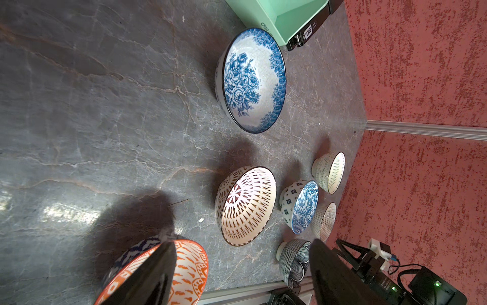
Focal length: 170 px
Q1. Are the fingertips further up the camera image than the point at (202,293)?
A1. Yes.

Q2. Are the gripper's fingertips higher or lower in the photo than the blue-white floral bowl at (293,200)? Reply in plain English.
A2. The gripper's fingertips are lower in the photo.

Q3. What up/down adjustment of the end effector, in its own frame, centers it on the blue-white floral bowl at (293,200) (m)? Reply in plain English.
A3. In the gripper's frame, the vertical correction needed to align with the blue-white floral bowl at (293,200) is 0.156 m down.

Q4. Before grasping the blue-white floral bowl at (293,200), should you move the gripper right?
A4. yes

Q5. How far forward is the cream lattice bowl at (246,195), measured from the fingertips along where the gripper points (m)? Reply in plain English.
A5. Counting only the direction the gripper points, the cream lattice bowl at (246,195) is ahead of the jaw tips by 0.173 m.

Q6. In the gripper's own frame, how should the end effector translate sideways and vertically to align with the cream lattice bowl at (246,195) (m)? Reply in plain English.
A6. To line the gripper up with the cream lattice bowl at (246,195) in its own frame, it should move 0.008 m right and 0.111 m down.

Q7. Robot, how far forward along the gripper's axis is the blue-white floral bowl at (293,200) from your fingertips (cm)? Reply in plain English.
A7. The remaining forward travel before the fingers are even with the blue-white floral bowl at (293,200) is 21.0 cm.

